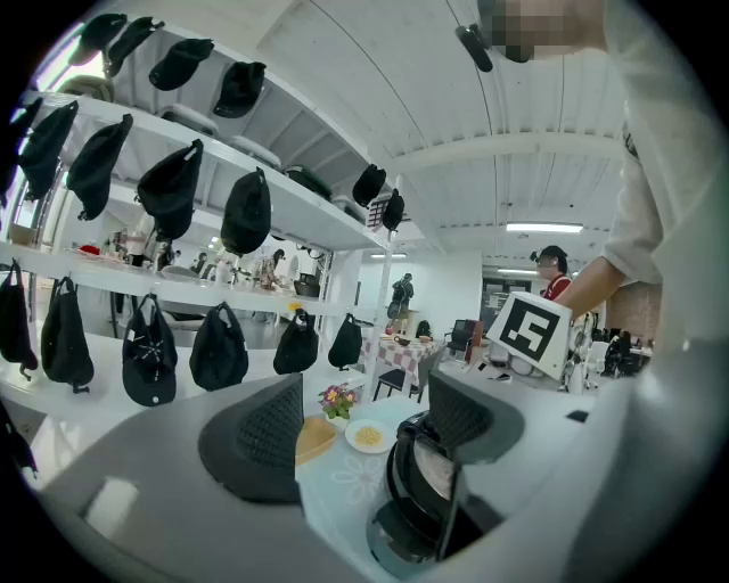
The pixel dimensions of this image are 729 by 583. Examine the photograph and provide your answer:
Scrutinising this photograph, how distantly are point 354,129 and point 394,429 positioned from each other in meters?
2.28

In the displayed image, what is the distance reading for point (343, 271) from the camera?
139.2 centimetres

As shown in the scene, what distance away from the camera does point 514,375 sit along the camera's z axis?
156 millimetres

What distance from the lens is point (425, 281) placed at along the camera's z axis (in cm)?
452.1

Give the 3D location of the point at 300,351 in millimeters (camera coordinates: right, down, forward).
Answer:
(-235, 219, 558)

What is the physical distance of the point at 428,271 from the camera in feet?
14.84

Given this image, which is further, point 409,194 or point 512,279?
point 512,279

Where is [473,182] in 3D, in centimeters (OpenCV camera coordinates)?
(147.1, -147.7, 195.1)

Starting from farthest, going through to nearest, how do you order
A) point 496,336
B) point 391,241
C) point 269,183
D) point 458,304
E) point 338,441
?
point 458,304, point 391,241, point 269,183, point 338,441, point 496,336

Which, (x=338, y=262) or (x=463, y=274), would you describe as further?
(x=463, y=274)

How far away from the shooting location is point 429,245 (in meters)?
4.30

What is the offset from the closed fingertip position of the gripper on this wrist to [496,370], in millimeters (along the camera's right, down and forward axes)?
(155, 51, 66)

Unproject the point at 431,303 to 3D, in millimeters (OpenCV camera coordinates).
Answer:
(1675, 391, 4363)

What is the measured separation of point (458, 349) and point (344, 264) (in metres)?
3.21

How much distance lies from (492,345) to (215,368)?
1.907 ft

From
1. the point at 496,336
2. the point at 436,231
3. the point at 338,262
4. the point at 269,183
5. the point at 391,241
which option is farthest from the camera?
the point at 436,231

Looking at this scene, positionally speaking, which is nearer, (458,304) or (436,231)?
(436,231)

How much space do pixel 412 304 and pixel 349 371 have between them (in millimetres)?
3815

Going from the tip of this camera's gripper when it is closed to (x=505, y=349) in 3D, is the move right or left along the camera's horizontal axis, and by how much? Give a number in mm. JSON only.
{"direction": "right", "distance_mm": 145}

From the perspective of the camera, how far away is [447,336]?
3.67 meters

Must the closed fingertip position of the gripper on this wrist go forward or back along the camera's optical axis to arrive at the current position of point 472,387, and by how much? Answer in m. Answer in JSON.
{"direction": "back", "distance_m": 0.051}

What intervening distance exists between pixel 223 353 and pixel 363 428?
0.48 m

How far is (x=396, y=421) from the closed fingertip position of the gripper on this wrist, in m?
0.60

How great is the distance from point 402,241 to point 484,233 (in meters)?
1.96

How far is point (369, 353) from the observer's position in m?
1.05

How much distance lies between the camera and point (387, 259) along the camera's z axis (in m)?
1.09

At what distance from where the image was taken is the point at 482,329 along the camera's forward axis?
3.54m
